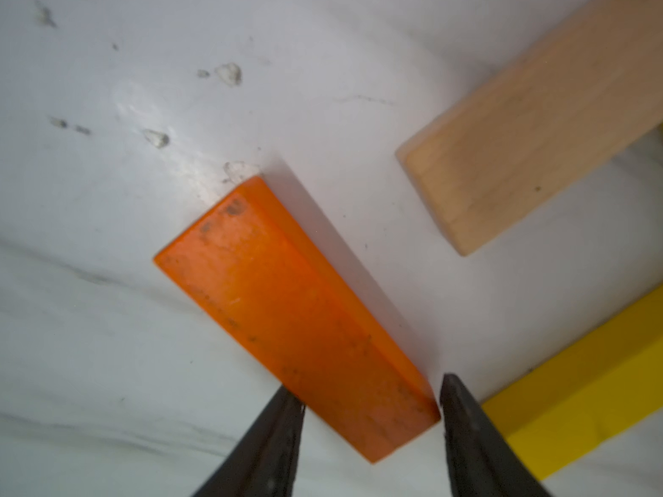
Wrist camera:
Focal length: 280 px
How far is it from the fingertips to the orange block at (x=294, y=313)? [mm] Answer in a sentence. Measured from the fingertips, the orange block at (x=294, y=313) is 44 mm away.
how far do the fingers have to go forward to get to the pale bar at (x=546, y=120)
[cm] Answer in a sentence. To be level with the pale bar at (x=546, y=120), the gripper must still advance 0.5 cm.
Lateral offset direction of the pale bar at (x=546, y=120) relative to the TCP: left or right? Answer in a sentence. Measured against the claw, the pale bar at (x=546, y=120) lies right.
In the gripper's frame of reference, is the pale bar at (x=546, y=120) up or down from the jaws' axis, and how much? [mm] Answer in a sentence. In the gripper's frame, the vertical correction needed to align with the pale bar at (x=546, y=120) is 80 mm up.
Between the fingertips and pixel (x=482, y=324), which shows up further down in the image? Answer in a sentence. In the image, the fingertips appear further down.
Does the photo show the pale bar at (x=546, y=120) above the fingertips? Yes.
